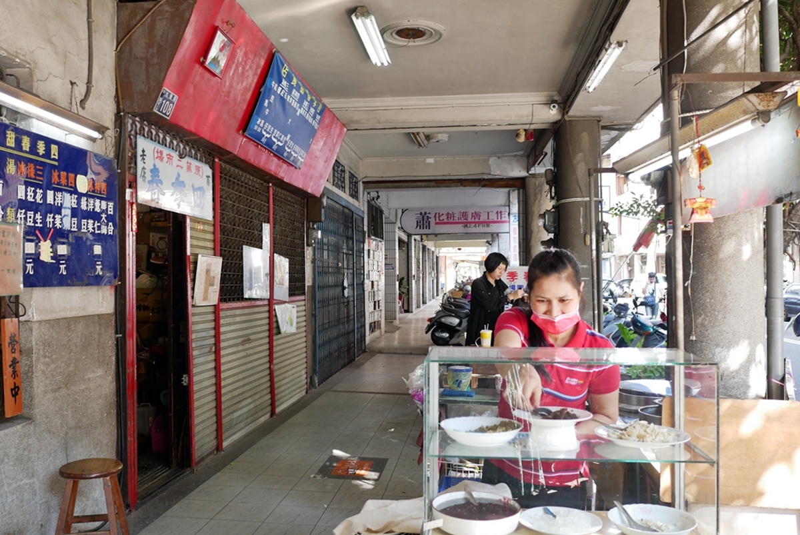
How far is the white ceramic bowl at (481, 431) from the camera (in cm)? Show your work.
Opposite edges: (441, 427), (523, 427)
Real span ≈ 26.3 cm
Apparent span = 523 − 441 = 82 px
Focal length ≈ 540 px
Depth = focal length × real span ÷ apparent span = 540 × 26.3 ÷ 82 = 173.2 cm
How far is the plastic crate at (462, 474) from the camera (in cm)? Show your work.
Opposite edges: (440, 478), (482, 470)
Real span ≈ 14.9 cm
Apparent span = √((482 − 440)² + (478 − 470)²) = 43 px
Depth = focal length × real span ÷ apparent span = 540 × 14.9 ÷ 43 = 187.1 cm
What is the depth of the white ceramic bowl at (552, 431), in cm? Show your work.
Opposite edges: (513, 414), (592, 414)
Real span ≈ 25.1 cm
Apparent span = 592 − 513 = 79 px
Depth = focal length × real span ÷ apparent span = 540 × 25.1 ÷ 79 = 171.6 cm
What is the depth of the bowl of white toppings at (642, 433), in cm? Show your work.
Opposite edges: (595, 428), (689, 441)
Real span ≈ 30.2 cm
Apparent span = √((689 − 595)² + (441 − 428)²) = 95 px
Depth = focal length × real span ÷ apparent span = 540 × 30.2 ÷ 95 = 171.7 cm
